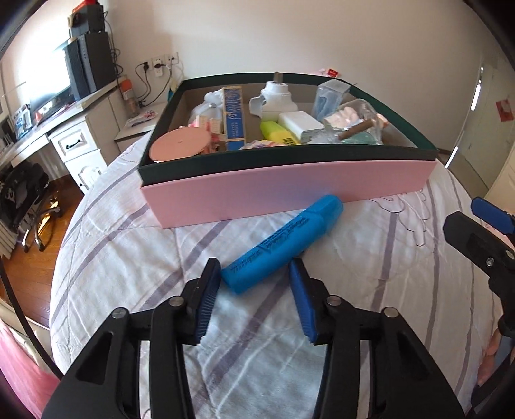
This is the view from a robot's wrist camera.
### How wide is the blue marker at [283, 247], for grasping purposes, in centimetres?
~1.9 centimetres

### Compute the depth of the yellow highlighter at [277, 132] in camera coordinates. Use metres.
~0.196 metres

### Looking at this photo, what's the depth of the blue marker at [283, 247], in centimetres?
~11.4 centimetres

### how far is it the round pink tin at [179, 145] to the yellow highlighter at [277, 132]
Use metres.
~0.114 metres

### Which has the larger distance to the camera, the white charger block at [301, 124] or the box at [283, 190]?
the white charger block

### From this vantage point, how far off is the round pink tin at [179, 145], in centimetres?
~12.0 centimetres

